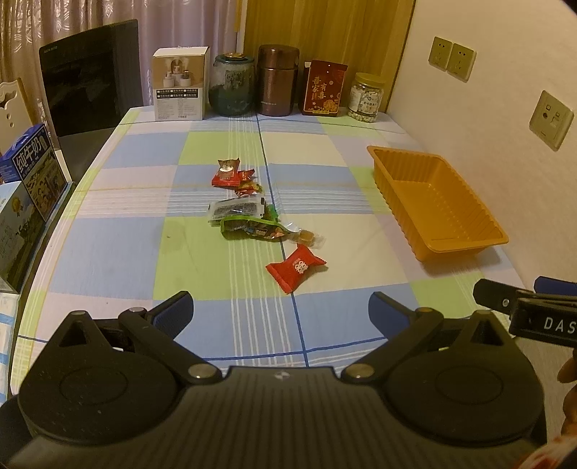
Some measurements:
> At what distance from the camera does the red candy at pixel x=296, y=266 appear?
Depth: 335 millimetres.
> I'm trying to tell which is farther from the camera, the spot at x=407, y=154 or the spot at x=137, y=231.
The spot at x=407, y=154, it's more distant.
> Does the spot at x=168, y=369 or the spot at x=161, y=424 sit farther from the camera?
I think the spot at x=168, y=369.
> Report the point-to-point distance between the red candy at pixel x=296, y=266 and the spot at x=137, y=231.
roughly 242 millimetres
